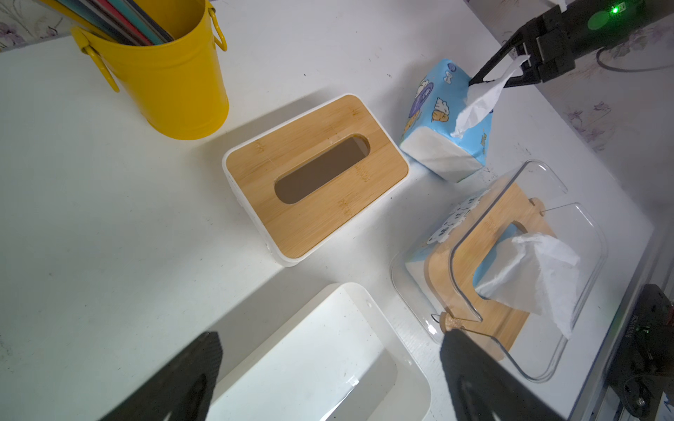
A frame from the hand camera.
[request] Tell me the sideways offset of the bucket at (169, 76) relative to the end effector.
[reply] Should be 13.6 cm left.
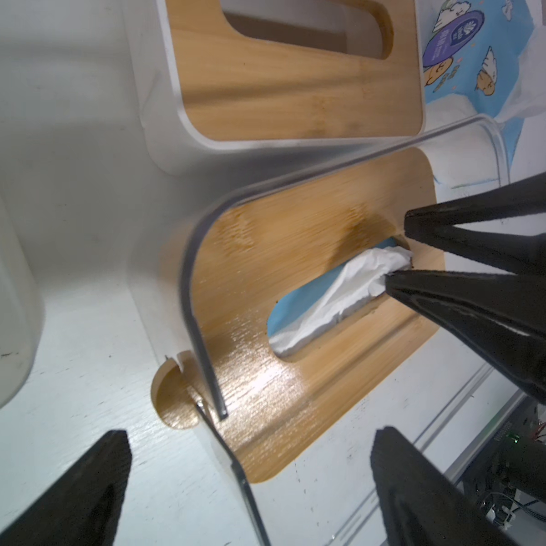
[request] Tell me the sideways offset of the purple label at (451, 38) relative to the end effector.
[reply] Should be 17.0 cm right.
